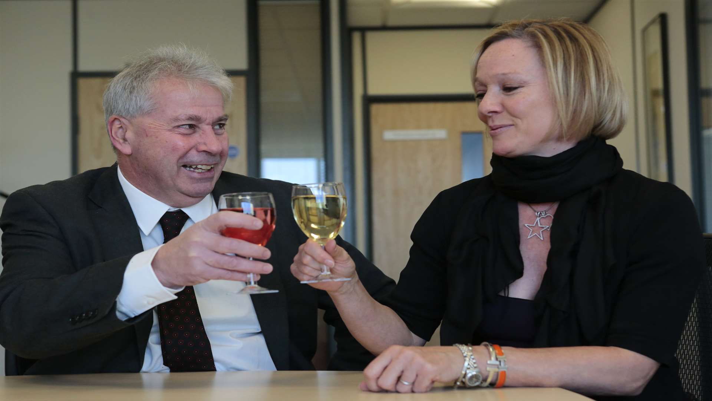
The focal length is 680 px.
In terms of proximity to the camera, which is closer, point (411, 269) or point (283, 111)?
point (411, 269)

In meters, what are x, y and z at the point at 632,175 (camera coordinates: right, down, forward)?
(0.66, -0.06, 1.63)

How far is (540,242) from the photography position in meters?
1.65

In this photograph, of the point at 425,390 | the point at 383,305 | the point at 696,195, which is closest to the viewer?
the point at 425,390

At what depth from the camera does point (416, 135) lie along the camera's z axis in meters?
6.82

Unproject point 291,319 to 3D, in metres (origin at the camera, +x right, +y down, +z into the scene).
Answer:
(-0.19, 0.35, 1.99)

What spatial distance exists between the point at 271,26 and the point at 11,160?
213 cm

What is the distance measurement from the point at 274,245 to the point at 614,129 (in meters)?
0.99

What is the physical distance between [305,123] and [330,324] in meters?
2.96

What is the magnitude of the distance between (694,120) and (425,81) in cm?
284

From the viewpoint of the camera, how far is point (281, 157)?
16.2ft

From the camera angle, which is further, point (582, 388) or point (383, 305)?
point (383, 305)

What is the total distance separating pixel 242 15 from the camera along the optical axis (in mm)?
4957

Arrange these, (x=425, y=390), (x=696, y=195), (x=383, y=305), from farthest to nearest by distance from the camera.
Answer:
(x=696, y=195), (x=383, y=305), (x=425, y=390)

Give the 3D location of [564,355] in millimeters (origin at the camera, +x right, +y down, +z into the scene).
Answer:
(399, 296, 1300)

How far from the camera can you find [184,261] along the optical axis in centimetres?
128

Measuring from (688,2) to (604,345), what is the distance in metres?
3.95

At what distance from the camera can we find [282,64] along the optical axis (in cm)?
489

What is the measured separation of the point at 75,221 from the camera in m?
1.78

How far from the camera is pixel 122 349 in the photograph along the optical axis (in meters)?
1.72

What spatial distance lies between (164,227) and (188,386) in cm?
73

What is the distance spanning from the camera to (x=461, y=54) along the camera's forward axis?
6891 millimetres

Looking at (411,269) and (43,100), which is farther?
(43,100)
